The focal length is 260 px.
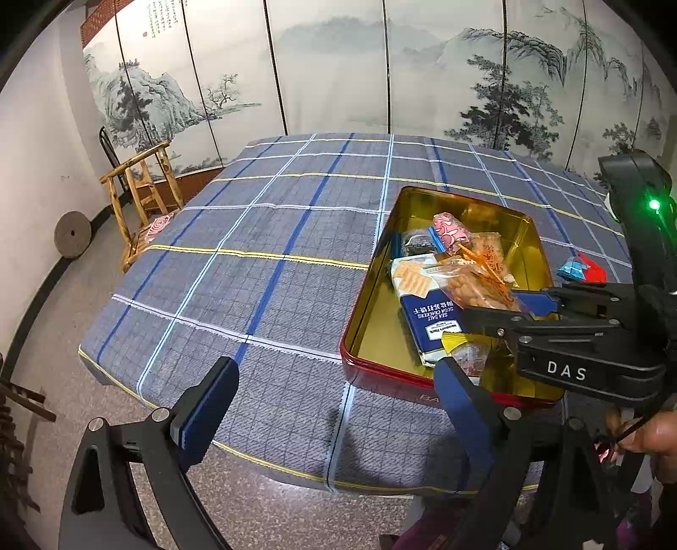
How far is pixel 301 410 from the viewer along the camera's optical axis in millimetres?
189

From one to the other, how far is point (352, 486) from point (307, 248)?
0.839 feet

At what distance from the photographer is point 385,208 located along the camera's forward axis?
13.90 inches

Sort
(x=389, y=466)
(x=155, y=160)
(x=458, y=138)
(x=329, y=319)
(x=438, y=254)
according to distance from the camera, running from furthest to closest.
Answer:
(x=155, y=160) → (x=458, y=138) → (x=438, y=254) → (x=329, y=319) → (x=389, y=466)

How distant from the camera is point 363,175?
0.427 meters

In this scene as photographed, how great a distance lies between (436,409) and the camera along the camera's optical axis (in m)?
0.179

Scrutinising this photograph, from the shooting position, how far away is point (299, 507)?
1.829ft

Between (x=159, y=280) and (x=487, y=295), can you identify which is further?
(x=159, y=280)

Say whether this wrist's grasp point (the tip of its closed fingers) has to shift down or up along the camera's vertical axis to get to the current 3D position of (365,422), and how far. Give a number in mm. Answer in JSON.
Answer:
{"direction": "down", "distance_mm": 68}

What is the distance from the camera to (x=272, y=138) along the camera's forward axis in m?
0.647

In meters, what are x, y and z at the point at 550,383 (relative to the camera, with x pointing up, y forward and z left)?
(-0.042, 0.081, -0.095)

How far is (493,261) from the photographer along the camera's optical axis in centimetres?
24.6

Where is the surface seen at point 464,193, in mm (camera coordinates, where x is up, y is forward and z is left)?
(156, 374, -210)

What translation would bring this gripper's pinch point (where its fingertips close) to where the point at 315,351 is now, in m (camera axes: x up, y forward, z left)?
(-0.021, 0.092, 0.019)

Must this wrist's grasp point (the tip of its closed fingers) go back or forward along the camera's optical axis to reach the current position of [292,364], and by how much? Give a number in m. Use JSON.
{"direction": "forward", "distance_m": 0.085}

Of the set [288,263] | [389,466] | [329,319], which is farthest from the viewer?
[288,263]

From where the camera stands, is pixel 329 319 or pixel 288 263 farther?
pixel 288 263

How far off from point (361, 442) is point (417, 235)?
21.5 cm

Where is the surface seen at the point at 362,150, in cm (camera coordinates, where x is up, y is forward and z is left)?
(29.9, 51.2, -5.6)

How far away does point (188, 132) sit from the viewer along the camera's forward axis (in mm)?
1169

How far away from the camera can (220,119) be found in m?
1.101

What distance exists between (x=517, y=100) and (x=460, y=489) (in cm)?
130.0

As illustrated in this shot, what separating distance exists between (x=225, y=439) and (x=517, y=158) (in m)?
0.806

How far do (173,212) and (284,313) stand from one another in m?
1.165

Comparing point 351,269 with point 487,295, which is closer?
point 487,295

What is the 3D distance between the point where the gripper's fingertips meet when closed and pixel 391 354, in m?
0.098

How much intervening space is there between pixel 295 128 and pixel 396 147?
793 millimetres
